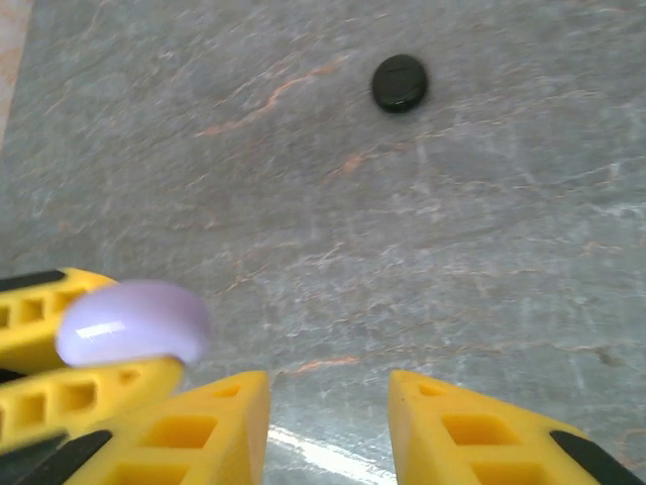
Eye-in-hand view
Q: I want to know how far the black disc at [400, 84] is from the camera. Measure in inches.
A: 12.7
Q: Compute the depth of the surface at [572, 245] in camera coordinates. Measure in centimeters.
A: 27.7
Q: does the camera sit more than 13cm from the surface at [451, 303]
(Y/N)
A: Y
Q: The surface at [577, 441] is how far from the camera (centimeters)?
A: 6.1
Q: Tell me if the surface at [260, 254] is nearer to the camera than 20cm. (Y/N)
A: N
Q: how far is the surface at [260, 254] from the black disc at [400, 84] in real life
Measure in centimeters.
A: 19.4
